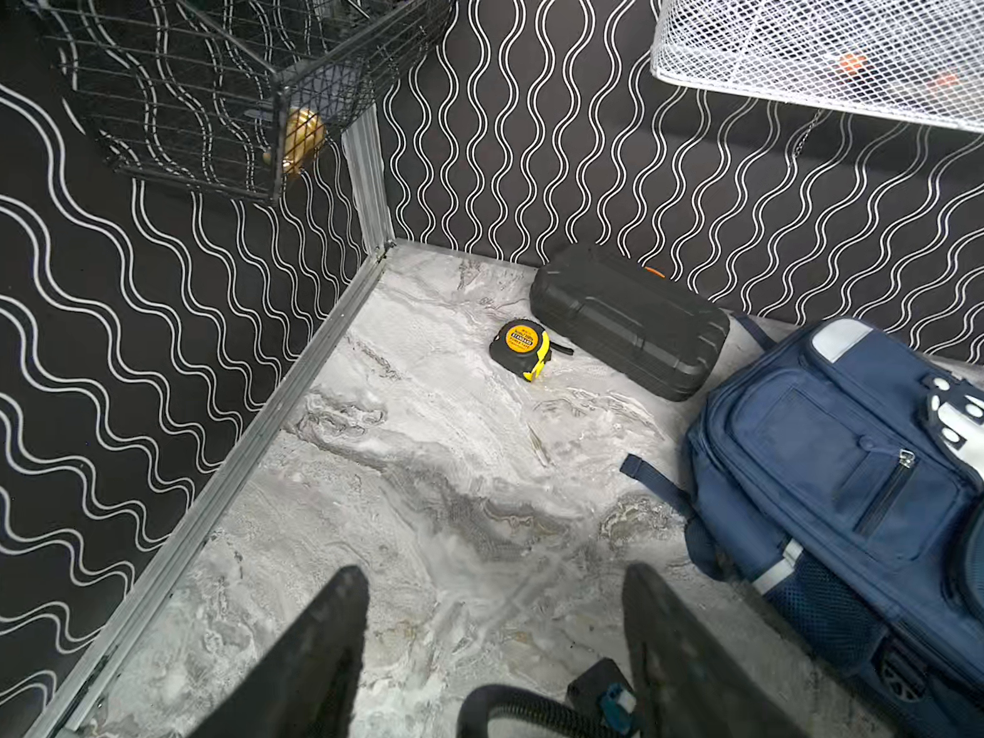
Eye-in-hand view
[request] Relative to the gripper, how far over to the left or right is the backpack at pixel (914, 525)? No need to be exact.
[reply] 0.35 m to the right.
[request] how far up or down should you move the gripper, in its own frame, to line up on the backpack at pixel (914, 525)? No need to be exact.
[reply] 0.19 m down.
